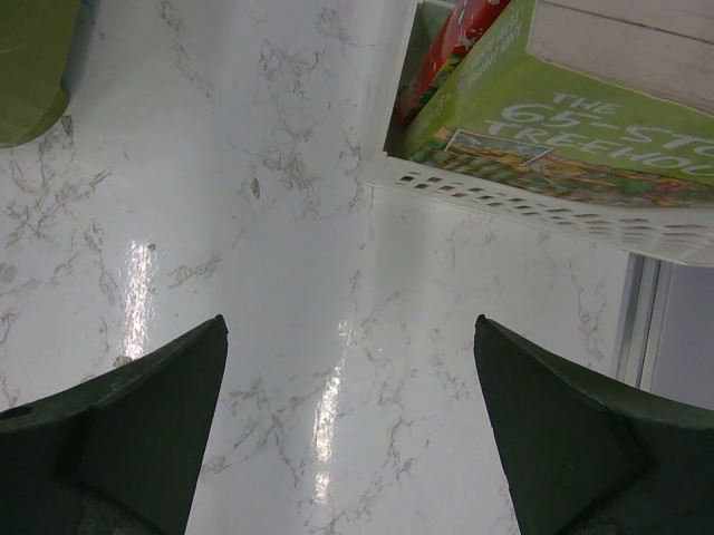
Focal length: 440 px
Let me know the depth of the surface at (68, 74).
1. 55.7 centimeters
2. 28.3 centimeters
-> 2.
